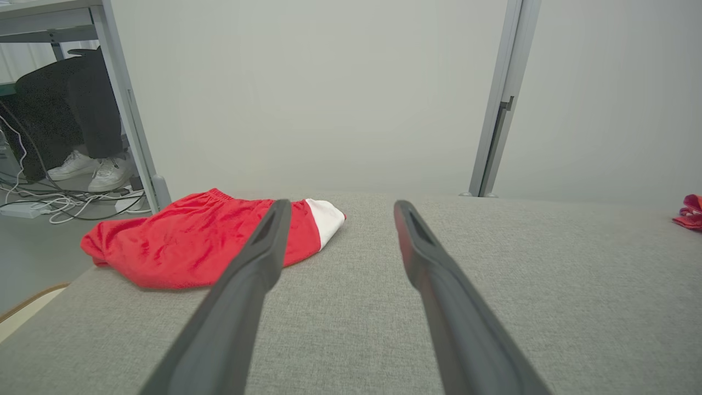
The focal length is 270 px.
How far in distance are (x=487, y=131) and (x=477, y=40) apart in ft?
0.707

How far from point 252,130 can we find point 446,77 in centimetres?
52.8

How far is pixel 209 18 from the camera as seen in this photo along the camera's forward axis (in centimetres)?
63.7

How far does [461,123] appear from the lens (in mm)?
678

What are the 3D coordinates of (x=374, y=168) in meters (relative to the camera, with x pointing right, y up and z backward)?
(0.064, 0.064, -0.759)

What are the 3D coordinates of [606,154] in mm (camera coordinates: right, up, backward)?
(654, 95, -668)

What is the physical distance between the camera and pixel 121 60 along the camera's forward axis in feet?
2.321

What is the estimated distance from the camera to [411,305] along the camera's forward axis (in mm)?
248

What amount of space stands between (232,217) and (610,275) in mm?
439

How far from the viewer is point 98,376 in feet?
0.632

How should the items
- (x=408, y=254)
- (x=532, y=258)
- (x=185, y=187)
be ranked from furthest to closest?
1. (x=185, y=187)
2. (x=532, y=258)
3. (x=408, y=254)

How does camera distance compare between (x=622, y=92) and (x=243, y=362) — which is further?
(x=622, y=92)

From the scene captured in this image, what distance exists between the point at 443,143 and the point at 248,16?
575mm

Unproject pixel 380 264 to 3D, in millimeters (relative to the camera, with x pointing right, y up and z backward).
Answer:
(32, -81, -296)

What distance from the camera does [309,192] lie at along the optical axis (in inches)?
19.13

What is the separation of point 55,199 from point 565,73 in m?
1.964

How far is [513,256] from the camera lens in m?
0.306

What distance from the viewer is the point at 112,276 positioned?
29.3cm

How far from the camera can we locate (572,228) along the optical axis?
36.4 centimetres

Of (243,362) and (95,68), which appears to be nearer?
(243,362)

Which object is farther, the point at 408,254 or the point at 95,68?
the point at 95,68

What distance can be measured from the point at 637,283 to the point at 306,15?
734 mm

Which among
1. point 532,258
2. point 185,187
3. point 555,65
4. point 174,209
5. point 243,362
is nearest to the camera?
point 243,362
